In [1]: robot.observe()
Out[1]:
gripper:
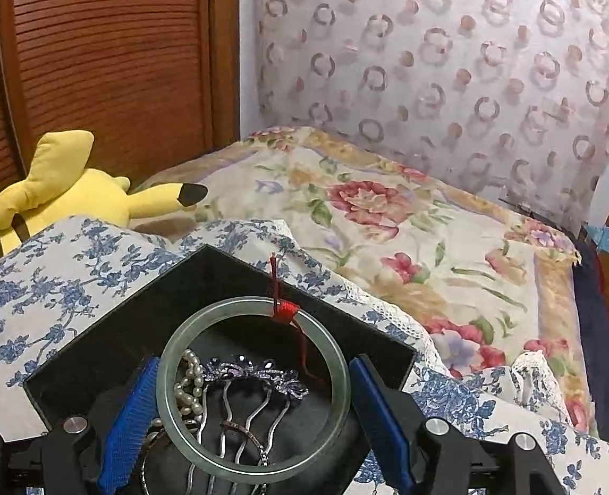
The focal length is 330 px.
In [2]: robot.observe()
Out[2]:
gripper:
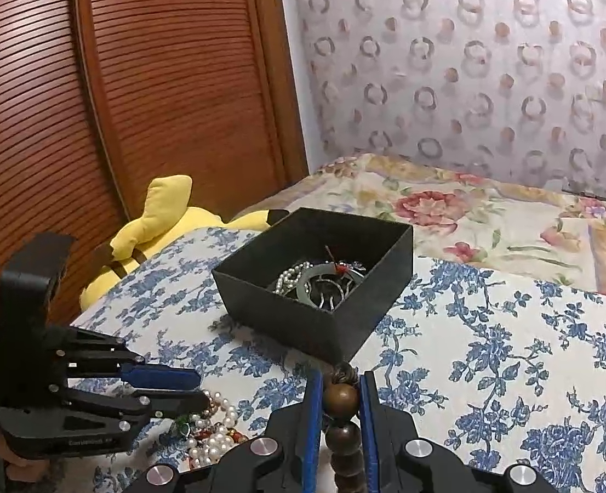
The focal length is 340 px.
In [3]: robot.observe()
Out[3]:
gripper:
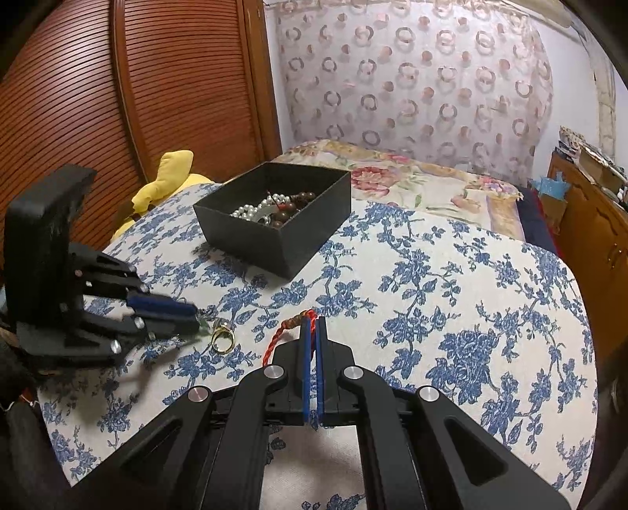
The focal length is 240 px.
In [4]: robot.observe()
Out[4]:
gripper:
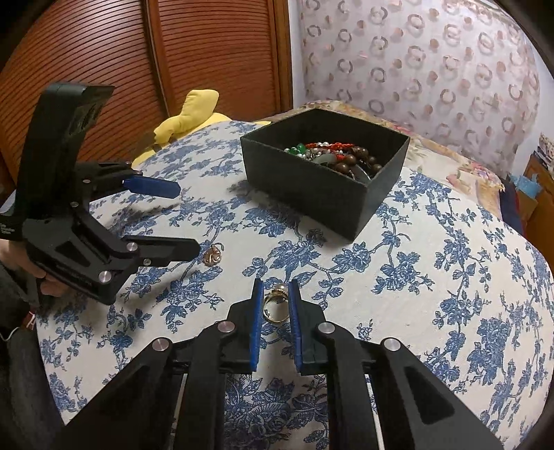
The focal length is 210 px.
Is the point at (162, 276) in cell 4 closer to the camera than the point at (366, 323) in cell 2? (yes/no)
yes
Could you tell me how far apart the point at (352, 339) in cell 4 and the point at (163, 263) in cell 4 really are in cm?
11.4 cm
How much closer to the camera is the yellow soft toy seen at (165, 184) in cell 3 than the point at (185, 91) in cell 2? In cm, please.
40.5 cm
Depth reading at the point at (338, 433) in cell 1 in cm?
10.1 cm
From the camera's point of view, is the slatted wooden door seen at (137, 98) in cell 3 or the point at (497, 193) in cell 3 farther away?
the point at (497, 193) in cell 3
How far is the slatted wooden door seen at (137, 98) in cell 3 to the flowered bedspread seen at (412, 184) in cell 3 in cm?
118.7 cm
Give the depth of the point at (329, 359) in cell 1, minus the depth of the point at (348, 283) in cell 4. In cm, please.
-2.4 cm
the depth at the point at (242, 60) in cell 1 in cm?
190.7 cm
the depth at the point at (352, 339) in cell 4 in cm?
6.8 cm
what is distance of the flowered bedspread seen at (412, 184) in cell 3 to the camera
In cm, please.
96.4 cm
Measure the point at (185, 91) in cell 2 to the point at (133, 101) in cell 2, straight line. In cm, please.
19.8 cm
